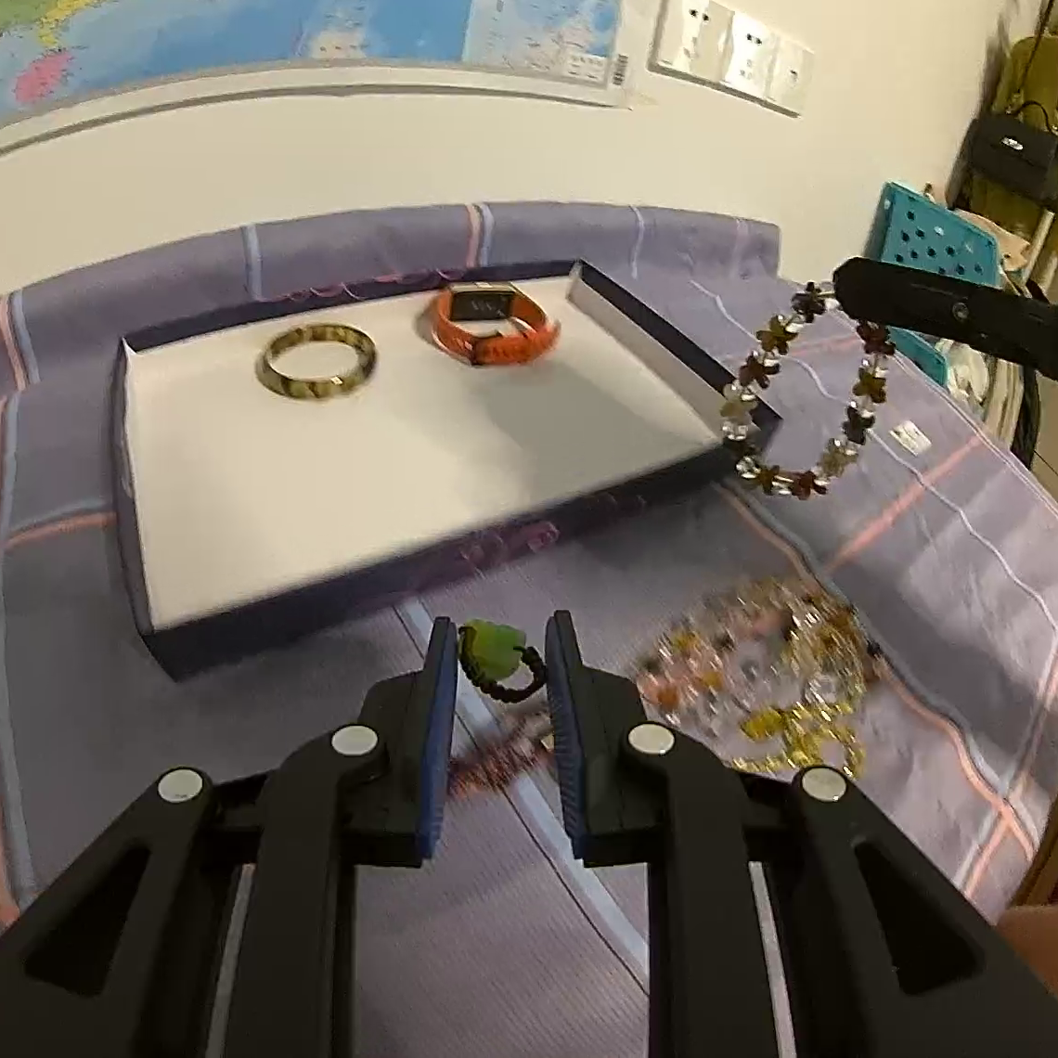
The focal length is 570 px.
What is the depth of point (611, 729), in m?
0.084
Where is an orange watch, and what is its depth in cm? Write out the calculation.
Pixel: (460, 302)
Opposite edges: (432, 324), (558, 324)
Size in the image = 558 - 432 = 126 px
Real size ≈ 7.4 cm
Depth = focal length × real size / size in the image = 570 × 7.4 / 126 = 33.5 cm
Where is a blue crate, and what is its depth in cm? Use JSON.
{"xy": [914, 230], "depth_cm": 65.9}
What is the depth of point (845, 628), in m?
0.216
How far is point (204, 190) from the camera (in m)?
0.296
